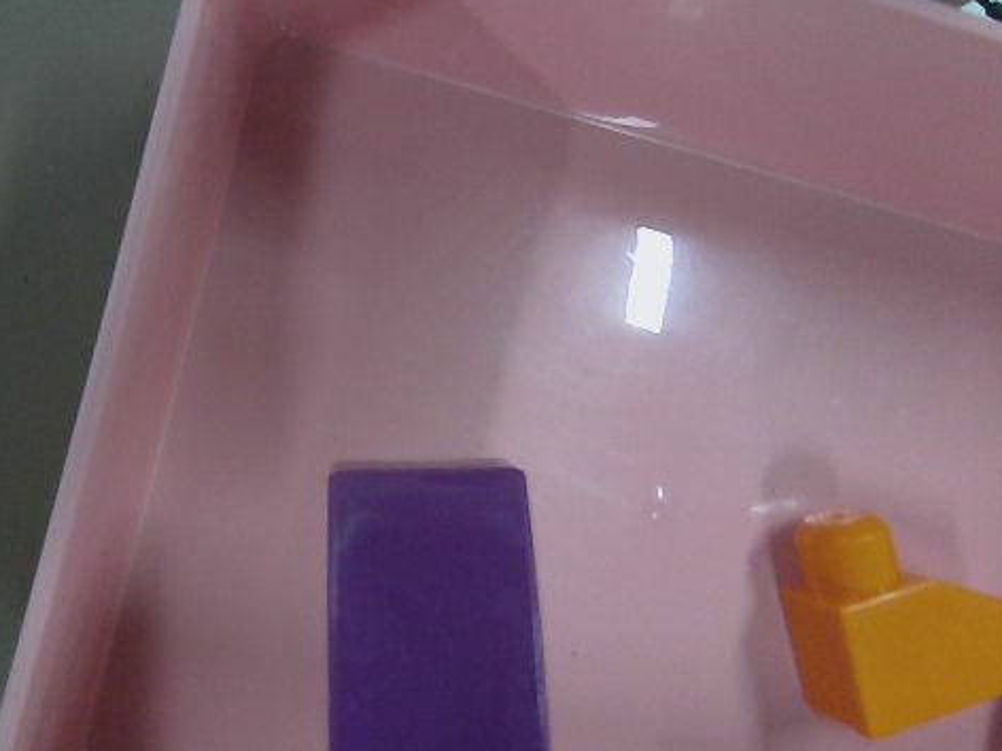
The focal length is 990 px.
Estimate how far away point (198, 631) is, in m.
0.286
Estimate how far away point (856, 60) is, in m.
0.241
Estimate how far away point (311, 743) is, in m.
0.289
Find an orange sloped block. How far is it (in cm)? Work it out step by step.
Position in the image: (899, 652)
Opposite edges: (853, 723), (935, 582)
Apparent size = sqrt((935 - 853)^2 + (723 - 582)^2) = 163 px
Actual size ≈ 4.7 cm
Depth = focal length * actual size / apparent size = 990 * 4.7 / 163 = 28.5 cm
